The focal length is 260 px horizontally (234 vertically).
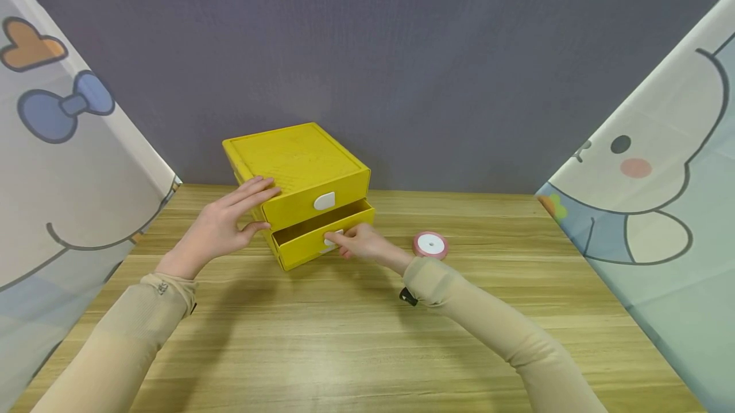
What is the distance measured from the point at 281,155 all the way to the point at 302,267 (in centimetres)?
25.2

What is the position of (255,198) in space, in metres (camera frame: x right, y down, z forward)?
(-0.155, -0.012, 0.350)

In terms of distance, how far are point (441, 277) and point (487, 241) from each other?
335mm

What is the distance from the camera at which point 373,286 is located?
51.4cm

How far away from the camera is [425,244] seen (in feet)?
1.896

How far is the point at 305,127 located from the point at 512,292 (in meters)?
0.561

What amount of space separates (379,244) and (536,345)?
9.01 inches

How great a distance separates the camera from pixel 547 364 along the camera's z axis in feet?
0.900

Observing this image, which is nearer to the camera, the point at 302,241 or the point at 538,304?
the point at 302,241

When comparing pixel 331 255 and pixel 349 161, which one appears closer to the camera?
pixel 349 161

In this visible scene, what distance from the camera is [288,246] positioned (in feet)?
1.347

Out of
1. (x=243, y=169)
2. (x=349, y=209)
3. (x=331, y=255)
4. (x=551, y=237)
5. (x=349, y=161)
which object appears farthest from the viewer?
(x=551, y=237)

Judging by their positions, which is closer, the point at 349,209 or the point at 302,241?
the point at 302,241

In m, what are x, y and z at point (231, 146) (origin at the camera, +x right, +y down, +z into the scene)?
(-0.242, -0.115, 0.452)

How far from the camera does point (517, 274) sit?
21.97 inches

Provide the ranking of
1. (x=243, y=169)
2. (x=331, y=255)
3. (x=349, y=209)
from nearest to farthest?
1. (x=243, y=169)
2. (x=349, y=209)
3. (x=331, y=255)

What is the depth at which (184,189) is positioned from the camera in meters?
0.665

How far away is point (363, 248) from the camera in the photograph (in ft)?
1.308

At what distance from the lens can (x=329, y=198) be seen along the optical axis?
16.52 inches

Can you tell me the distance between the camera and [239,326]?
1.438 ft

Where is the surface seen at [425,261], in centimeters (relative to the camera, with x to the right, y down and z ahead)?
(7.8, 8.6, 36.0)

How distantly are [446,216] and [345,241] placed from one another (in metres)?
0.355

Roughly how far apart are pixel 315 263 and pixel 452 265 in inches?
11.58
